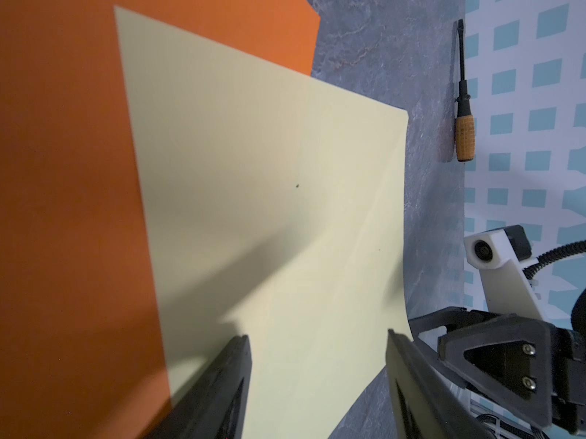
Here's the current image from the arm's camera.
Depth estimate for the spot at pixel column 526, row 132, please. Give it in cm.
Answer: Approx. 36.2 cm.
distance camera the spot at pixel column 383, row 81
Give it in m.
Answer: Approx. 0.165 m.
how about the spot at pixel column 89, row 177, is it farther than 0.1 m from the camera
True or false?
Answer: False.
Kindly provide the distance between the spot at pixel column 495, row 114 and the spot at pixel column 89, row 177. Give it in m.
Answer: Approx. 0.527 m.
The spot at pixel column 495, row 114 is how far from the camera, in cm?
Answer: Approx. 38.1 cm.
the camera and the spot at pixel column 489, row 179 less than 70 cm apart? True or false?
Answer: True.
